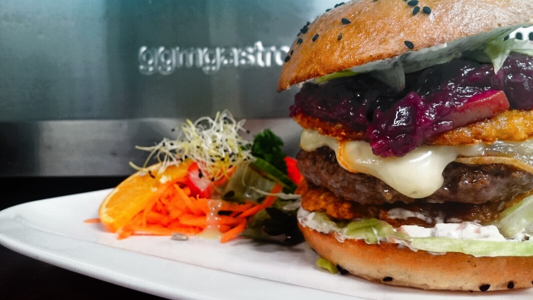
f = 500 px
Estimate the distance that separates the apple slice at [478, 108] and the beef patty at [396, 216]. In cm, please. Format: JSON
=> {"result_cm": 4.7}
Tell me: the beef patty at [396, 216] or the orange slice at [135, 195], which is nearer the camera? Format: JSON
=> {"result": "beef patty"}
Camera distance of the apple slice at [478, 108]? In cm, please. Format: JSON
=> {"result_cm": 16.9}
